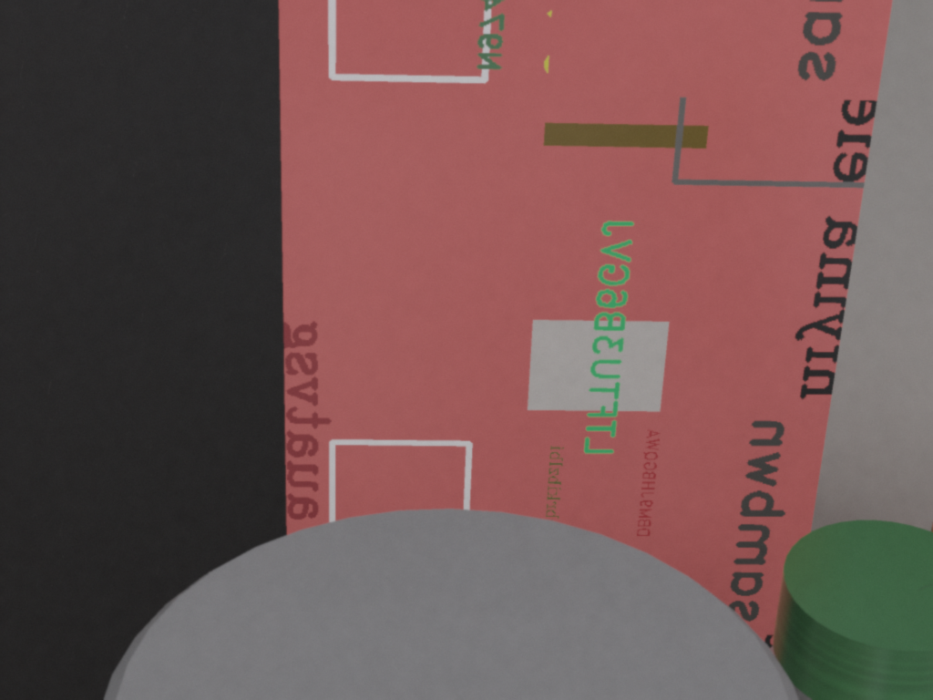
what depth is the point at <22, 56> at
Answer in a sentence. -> Relative to the camera, the point at <22, 56> sits at a depth of 30.3 inches.
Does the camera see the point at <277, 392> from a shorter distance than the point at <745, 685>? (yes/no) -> No.
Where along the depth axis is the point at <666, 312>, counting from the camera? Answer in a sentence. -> From the viewpoint of this photo, the point at <666, 312> is 13.6 inches away.
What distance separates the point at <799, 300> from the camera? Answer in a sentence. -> The point at <799, 300> is at a depth of 13.5 inches.
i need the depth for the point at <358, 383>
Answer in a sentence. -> As far as I can tell, the point at <358, 383> is 13.8 inches from the camera.
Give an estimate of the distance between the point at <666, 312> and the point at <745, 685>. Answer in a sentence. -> The distance from the point at <666, 312> to the point at <745, 685> is 4.9 inches.
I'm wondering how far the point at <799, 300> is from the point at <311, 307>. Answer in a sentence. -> From the point at <311, 307> to the point at <799, 300> it is 3.4 inches.
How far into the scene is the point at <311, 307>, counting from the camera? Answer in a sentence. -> The range from the camera to the point at <311, 307> is 13.4 inches.
